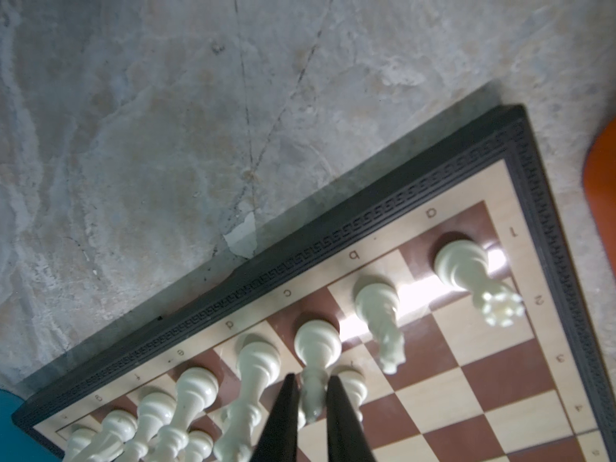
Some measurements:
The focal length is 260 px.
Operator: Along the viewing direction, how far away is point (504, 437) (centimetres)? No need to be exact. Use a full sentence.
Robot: The depth of point (504, 437) is 12 centimetres.
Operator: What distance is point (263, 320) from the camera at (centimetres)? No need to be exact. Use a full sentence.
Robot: From the lens, point (263, 320) is about 11 centimetres away.
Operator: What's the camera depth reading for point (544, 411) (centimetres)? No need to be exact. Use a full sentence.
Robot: Point (544, 411) appears at a camera distance of 12 centimetres.
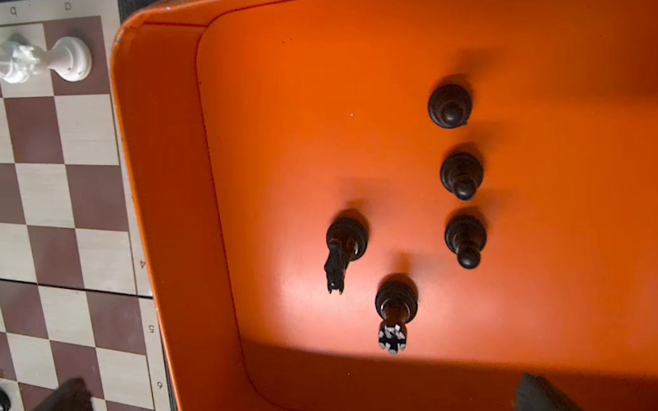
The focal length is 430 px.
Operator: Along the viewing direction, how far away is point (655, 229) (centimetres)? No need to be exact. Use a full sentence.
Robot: The depth of point (655, 229) is 16 centimetres.
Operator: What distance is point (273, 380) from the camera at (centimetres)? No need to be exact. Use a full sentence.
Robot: From the lens, point (273, 380) is about 23 centimetres away.
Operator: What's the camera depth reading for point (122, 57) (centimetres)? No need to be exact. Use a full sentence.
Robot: Point (122, 57) appears at a camera distance of 13 centimetres.
